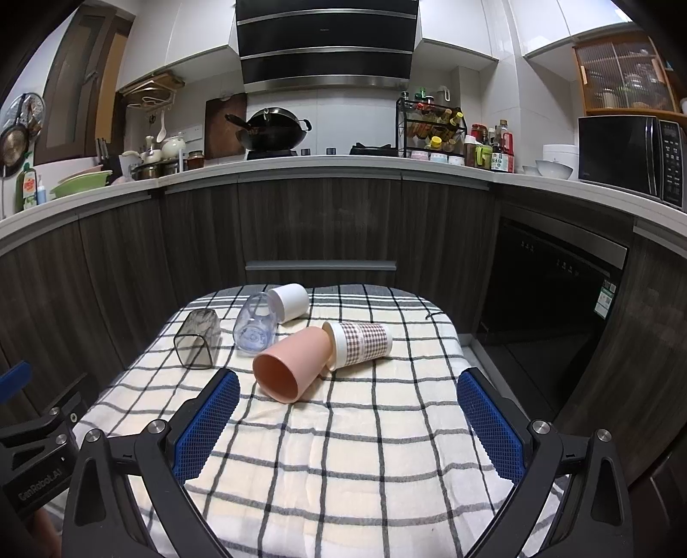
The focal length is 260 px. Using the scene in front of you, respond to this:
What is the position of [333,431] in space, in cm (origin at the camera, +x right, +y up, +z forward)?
(-1.6, -15.7, 28.0)

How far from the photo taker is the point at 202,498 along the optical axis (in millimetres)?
176

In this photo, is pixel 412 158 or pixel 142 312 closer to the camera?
pixel 142 312

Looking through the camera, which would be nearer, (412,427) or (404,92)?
(412,427)

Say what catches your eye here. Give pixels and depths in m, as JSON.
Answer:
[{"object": "plaid cup", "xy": [363, 344], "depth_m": 0.367}, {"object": "checked desk", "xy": [344, 451], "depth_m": 0.254}, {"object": "pink cup", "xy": [290, 365], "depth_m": 0.294}]

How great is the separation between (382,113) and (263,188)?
0.868 metres

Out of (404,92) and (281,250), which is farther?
(404,92)

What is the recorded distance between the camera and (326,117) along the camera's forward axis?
121.5cm

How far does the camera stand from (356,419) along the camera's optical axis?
299 mm

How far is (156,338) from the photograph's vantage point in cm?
42.5

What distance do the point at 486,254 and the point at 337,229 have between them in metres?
0.614

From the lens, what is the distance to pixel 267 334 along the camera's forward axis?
0.395m

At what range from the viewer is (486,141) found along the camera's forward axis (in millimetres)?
1014

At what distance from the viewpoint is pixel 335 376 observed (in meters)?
0.372

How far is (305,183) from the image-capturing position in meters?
0.861

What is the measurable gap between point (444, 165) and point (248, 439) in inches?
37.49

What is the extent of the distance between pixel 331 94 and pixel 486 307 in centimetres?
135.9

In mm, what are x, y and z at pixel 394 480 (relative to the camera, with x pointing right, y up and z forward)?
(48, -187, 218)
